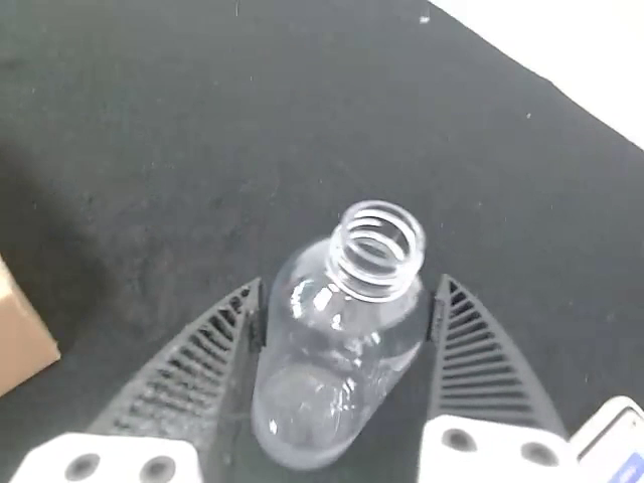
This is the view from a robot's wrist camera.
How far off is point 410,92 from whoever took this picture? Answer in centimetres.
Point 410,92 has a depth from the camera of 32.3 cm.
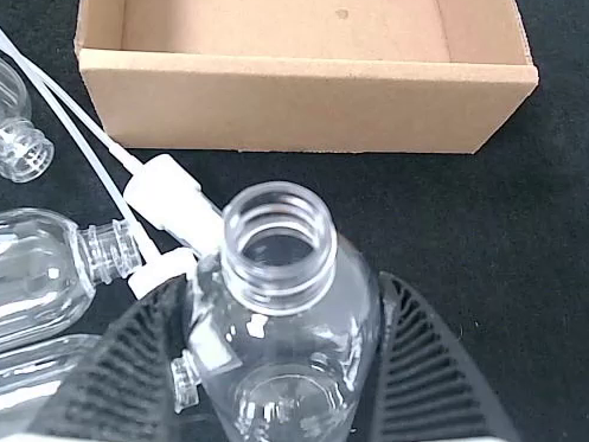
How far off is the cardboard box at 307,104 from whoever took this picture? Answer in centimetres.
The cardboard box at 307,104 has a depth from the camera of 18.1 cm.
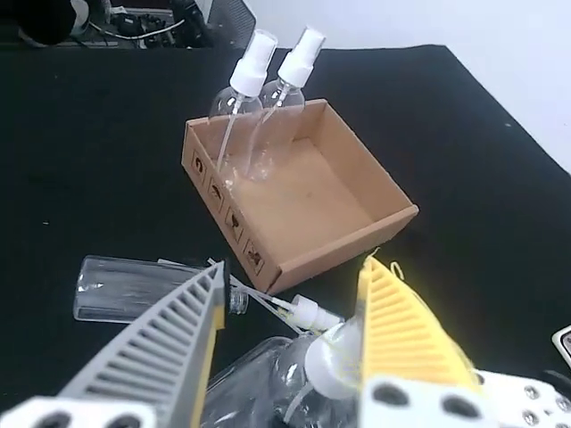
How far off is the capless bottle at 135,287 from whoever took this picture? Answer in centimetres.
The capless bottle at 135,287 has a depth from the camera of 33.9 cm.
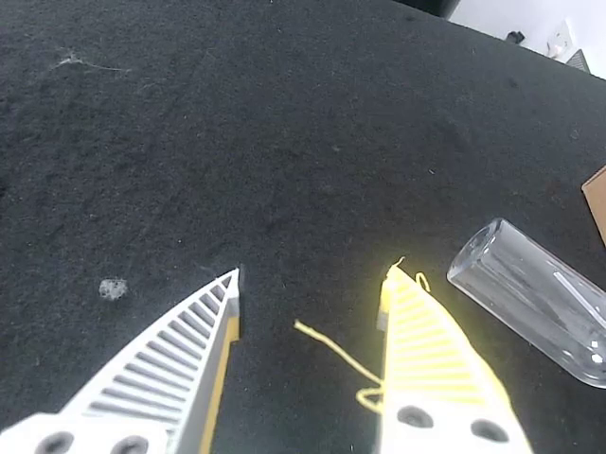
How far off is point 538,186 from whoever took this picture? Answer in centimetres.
Point 538,186 has a depth from the camera of 29.6 cm.
